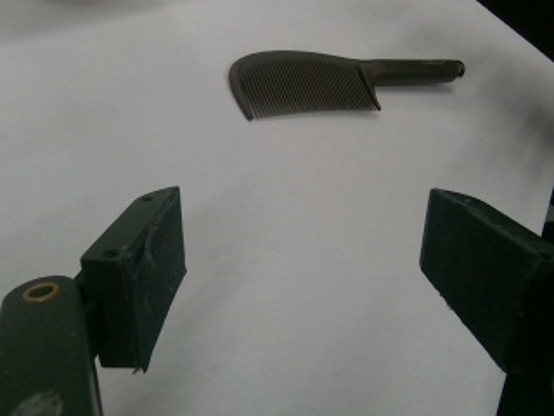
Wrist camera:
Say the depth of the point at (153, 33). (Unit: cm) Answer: 22cm
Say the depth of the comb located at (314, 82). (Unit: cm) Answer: 25cm
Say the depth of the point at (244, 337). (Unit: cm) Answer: 15cm
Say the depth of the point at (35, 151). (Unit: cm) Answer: 16cm
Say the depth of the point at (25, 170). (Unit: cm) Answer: 15cm
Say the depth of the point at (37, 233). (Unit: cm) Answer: 14cm
